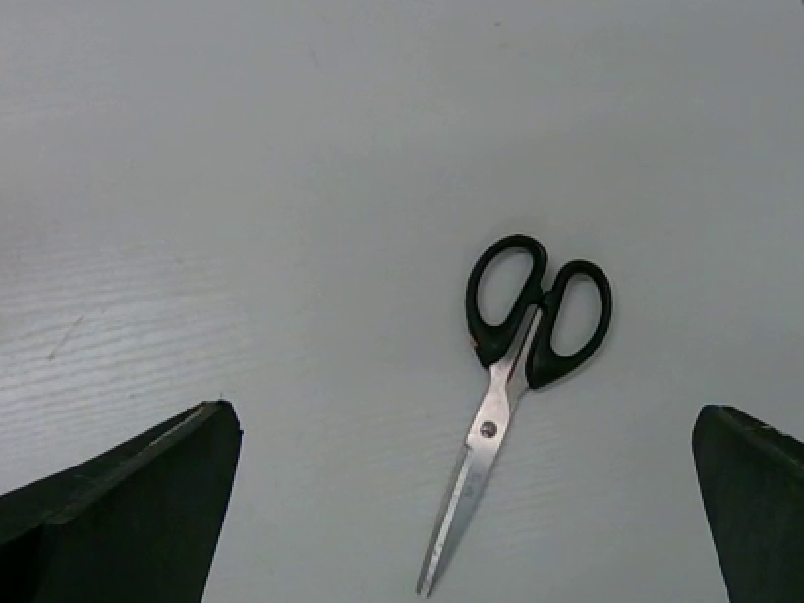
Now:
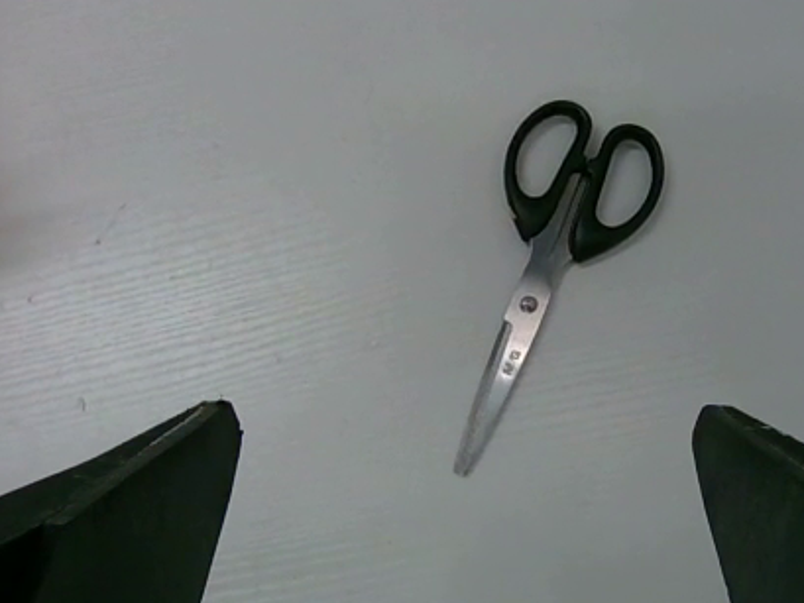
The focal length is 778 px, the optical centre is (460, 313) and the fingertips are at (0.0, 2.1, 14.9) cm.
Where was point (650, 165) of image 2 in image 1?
[599, 299]
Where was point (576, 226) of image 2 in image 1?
[533, 355]
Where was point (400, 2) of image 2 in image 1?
[365, 129]
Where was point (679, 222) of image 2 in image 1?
[623, 354]
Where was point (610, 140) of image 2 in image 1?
[564, 273]
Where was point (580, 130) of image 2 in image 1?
[536, 263]
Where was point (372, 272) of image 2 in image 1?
[336, 395]
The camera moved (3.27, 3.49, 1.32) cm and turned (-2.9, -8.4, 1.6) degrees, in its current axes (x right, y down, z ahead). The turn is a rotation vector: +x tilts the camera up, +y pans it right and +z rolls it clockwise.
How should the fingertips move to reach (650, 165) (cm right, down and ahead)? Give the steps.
Match in image 1: (599, 299)
Lens distortion: small
Without the rotation = (599, 299) rotated by (2.9, 8.4, -1.6) degrees = (720, 253)
Disparity in y = 253 − 165 = 88 px
Pixels from centre = 253 − 313 = -60 px
Depth = (focal length × move down − pixels from centre × move ahead) / disparity = (778 × 3.49 − (-60) × 1.32) / 88 = (2715.22 − (-79.2)) / 88 = 2794.42 / 88 = 31.8 cm
Right of the camera = (x − centre x) × depth / focal length = (650 − 460) × 31.8 / 778 = 7.8 cm
Down from the camera = (y − centre y) × depth / focal length = (165 − 313) × 31.8 / 778 = -6.0 cm
Offset = (right, down, depth) − fingertips = (7.8, -6.0, 31.8) − (0.0, 2.1, 14.9) = (7.8, -8.1, 16.9) cm
Between the fingers? no
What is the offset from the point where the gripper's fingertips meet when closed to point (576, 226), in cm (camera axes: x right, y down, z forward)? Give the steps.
Match in image 1: (533, 355)
Lens distortion: small
Without the rotation = (533, 355) rotated by (2.9, 8.4, -1.6) degrees = (651, 312)
Disparity in y = 312 − 226 = 86 px
Pixels from centre = 312 − 313 = -1 px
Depth = (focal length × move down − pixels from centre × move ahead) / disparity = (778 × 3.49 − (-1) × 1.32) / 86 = (2715.22 − (-1.32)) / 86 = 2716.54 / 86 = 31.6 cm
Right of the camera = (x − centre x) × depth / focal length = (576 − 460) × 31.6 / 778 = 4.7 cm
Down from the camera = (y − centre y) × depth / focal length = (226 − 313) × 31.6 / 778 = -3.5 cm
Offset = (right, down, depth) − fingertips = (4.7, -3.5, 31.6) − (0.0, 2.1, 14.9) = (4.7, -5.6, 16.7) cm
Between the fingers? no
